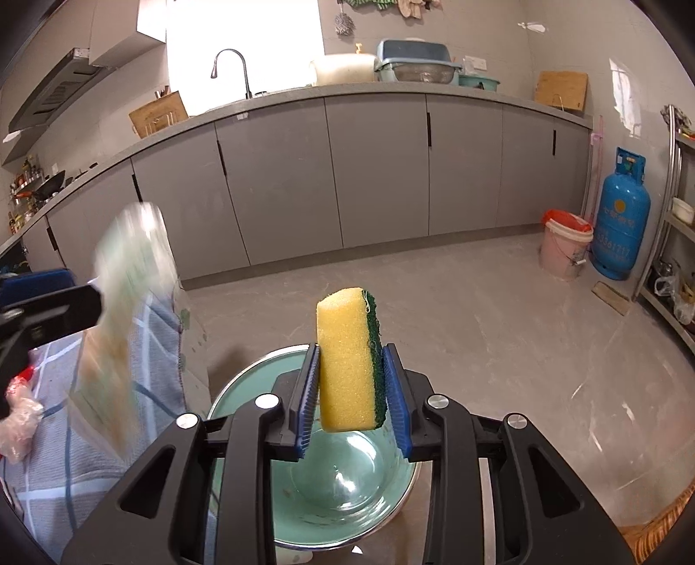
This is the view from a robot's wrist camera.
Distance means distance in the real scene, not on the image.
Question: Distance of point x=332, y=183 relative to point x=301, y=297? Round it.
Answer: 0.47m

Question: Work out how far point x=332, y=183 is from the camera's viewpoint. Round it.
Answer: 1.00m

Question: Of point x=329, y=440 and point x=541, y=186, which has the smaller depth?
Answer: point x=329, y=440

